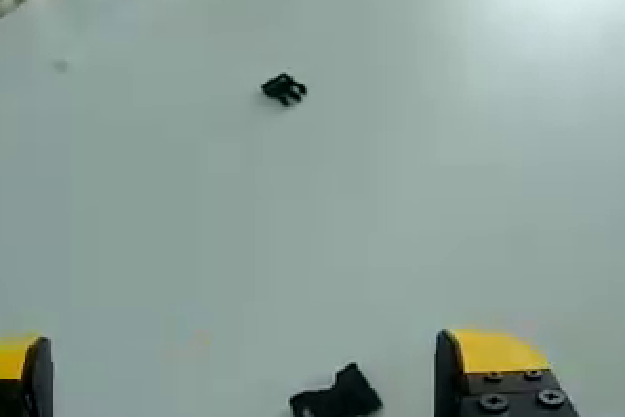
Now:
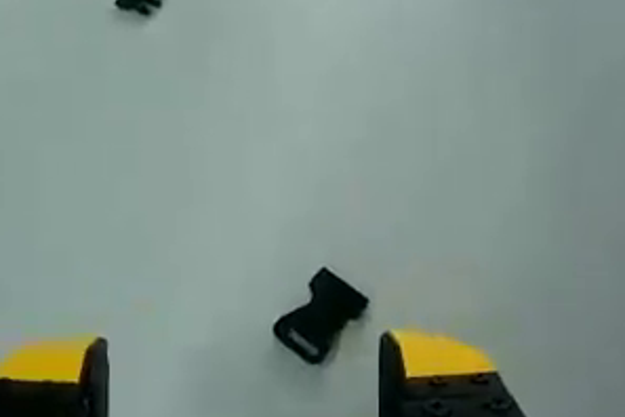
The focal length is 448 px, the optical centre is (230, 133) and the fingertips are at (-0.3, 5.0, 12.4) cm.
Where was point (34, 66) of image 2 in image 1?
[171, 118]
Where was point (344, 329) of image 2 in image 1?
out of view
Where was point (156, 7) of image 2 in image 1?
[296, 101]
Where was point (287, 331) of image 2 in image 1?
[301, 408]
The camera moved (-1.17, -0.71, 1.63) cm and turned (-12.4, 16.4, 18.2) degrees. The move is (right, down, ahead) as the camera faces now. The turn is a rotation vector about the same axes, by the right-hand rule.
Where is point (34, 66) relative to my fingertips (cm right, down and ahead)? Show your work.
Match in image 1: (171, 118)
Lens distortion: too large to triangulate
Depth ≈ 25.9 cm
Right of the camera ≈ -12.3 cm
Down from the camera ≈ -4.2 cm
Offset = (right, down, depth) − fingertips = (-12.3, -4.2, 25.9) − (-0.3, 5.0, 12.4) = (-12.0, -9.2, 13.5) cm
Between the fingers? no
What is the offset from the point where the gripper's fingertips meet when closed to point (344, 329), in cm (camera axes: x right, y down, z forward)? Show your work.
Match in image 1: out of view, so can't triangulate
Depth ≈ 13.4 cm
Right of the camera ≈ 3.7 cm
Down from the camera ≈ 6.4 cm
Offset = (right, down, depth) − fingertips = (3.7, 6.4, 13.4) − (-0.3, 5.0, 12.4) = (4.0, 1.4, 1.0) cm
Between the fingers? maybe
